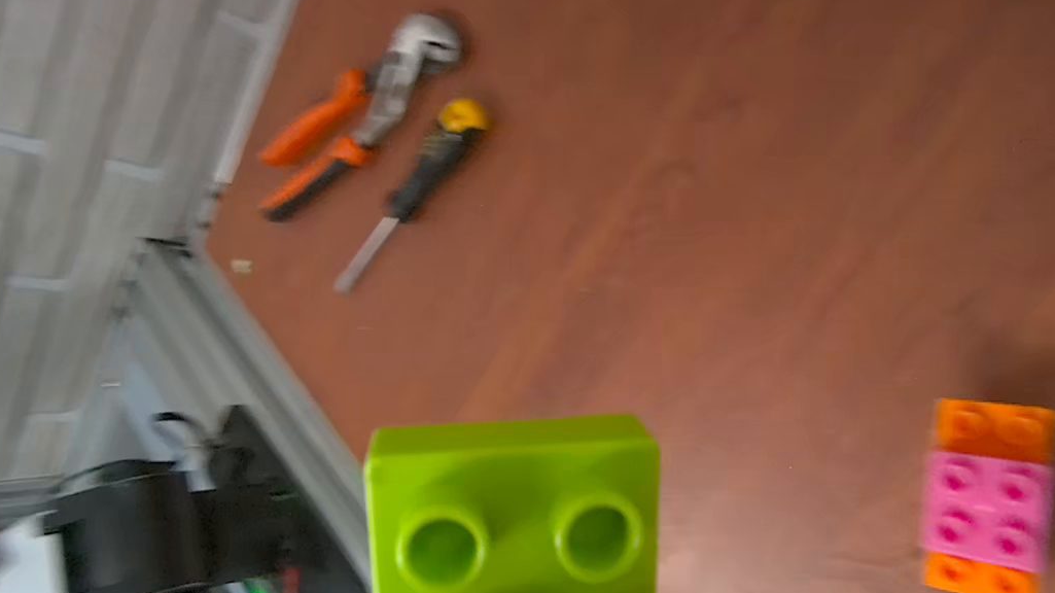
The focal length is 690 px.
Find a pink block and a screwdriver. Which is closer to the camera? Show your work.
Pink block: at (985, 517), depth ≈ 22.9 cm
Screwdriver: at (463, 117), depth ≈ 41.4 cm
Depths: 22.9 < 41.4
Closer: pink block
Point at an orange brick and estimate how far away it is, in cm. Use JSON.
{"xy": [1006, 431], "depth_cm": 23.8}
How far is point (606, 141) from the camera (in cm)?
37.9
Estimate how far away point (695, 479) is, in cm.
34.4
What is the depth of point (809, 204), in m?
0.317
